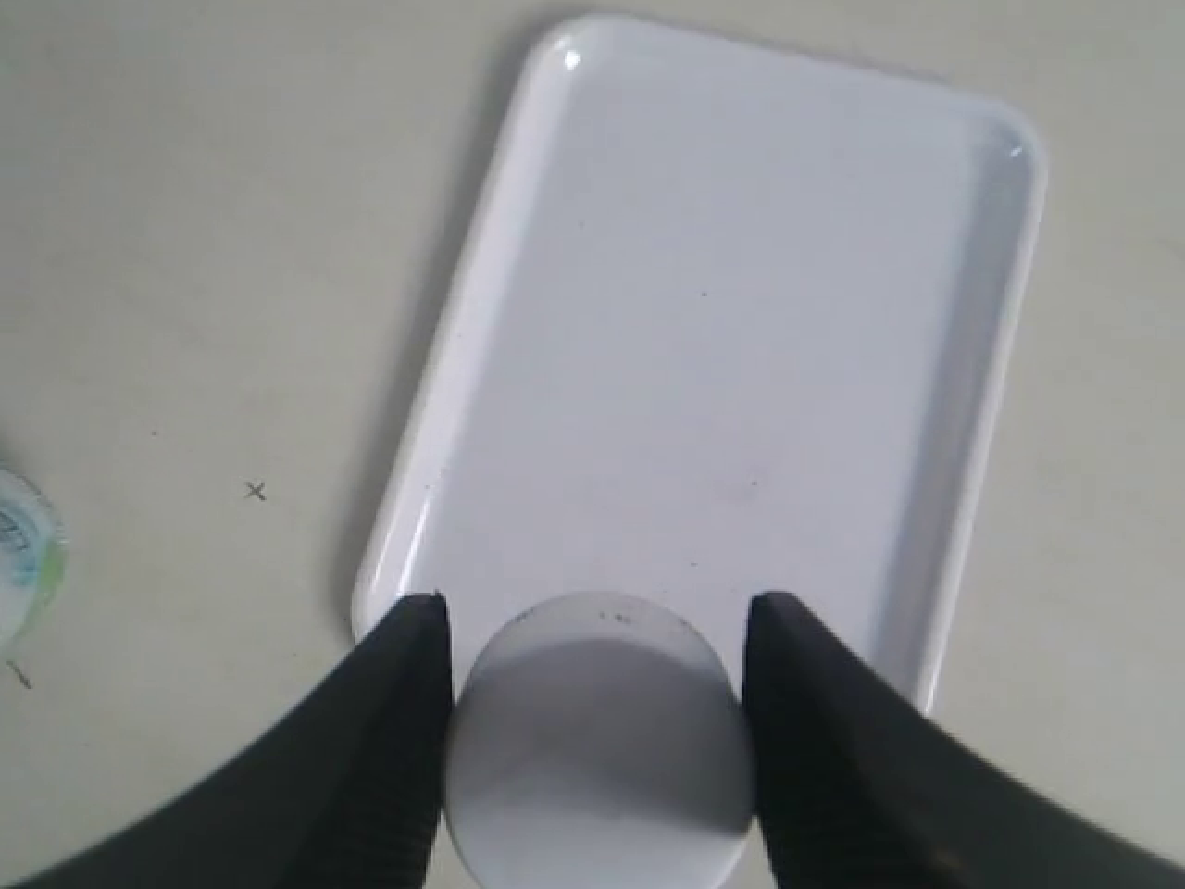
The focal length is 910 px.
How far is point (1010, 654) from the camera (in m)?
0.30
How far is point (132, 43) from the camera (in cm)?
36.1
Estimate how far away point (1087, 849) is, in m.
0.06
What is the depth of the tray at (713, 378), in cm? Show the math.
True size ≈ 19.1 cm
Edges: (442, 325), (986, 444)
Apparent size = √((986 − 442)² + (444 − 325)²) = 557 px
Distance = focal length × true size / apparent size = 910 × 19.1 / 557 = 31.2 cm
